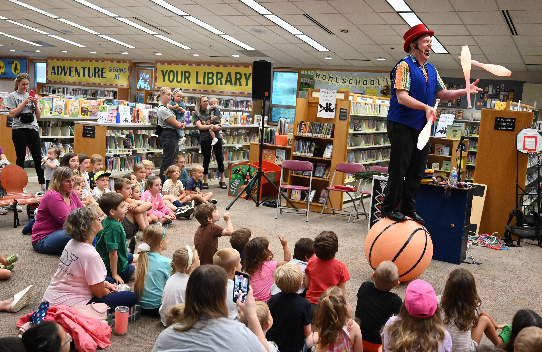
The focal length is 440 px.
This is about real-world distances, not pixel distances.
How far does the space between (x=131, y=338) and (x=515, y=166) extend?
5977 mm

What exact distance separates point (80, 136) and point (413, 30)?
19.4 feet

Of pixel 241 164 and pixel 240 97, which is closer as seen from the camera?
pixel 241 164

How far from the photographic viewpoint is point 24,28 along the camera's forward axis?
1365 centimetres

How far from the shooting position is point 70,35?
13789 millimetres

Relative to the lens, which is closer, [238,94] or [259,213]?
[259,213]

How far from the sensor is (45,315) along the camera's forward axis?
268 centimetres

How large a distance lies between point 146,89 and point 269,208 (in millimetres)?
12140

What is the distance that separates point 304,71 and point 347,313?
13.5 metres

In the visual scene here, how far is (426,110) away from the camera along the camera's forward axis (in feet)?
10.8

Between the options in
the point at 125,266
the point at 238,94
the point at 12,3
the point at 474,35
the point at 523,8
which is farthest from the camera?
the point at 238,94

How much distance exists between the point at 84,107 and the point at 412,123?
7200mm

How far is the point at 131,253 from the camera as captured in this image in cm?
459

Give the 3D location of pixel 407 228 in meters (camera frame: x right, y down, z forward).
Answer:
(1.23, 0.48, 3.97)

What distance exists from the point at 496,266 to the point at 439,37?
18.2ft

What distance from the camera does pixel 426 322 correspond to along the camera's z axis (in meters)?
2.13

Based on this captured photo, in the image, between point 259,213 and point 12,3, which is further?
point 12,3

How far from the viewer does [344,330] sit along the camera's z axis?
224 centimetres

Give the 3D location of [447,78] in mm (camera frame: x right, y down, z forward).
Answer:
(5162, -2855, 12836)

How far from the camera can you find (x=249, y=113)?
15.5 metres

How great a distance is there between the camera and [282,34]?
10562 mm

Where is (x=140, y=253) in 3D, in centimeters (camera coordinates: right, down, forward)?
(-96, 57, 324)

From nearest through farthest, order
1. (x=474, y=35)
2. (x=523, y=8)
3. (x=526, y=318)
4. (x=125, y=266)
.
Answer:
(x=526, y=318), (x=125, y=266), (x=523, y=8), (x=474, y=35)
